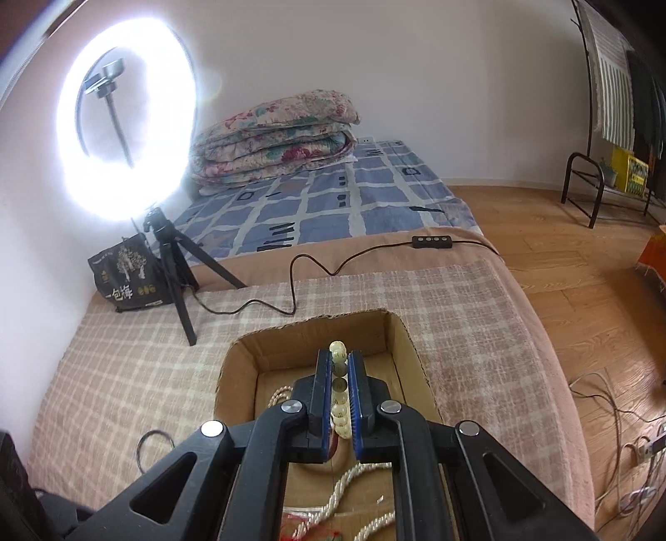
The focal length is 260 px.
[request] Hey, which is nearer the camera, point x=178, y=416 or point x=294, y=102?
a. point x=294, y=102
b. point x=178, y=416
[reply] b
[request] Is point x=480, y=135 more distant from the camera than 2 metres?
a. No
b. Yes
[reply] a
[request] How far is point x=374, y=408 from where the picture was taken?
a. 0.076 metres
b. 0.167 metres
[reply] a
[request] Of point x=334, y=494 and point x=435, y=291, which one is farther from the camera?
a. point x=334, y=494
b. point x=435, y=291
[reply] b
[request] Depth to point x=412, y=284, please.
a. 0.188 metres
b. 0.345 metres
[reply] b
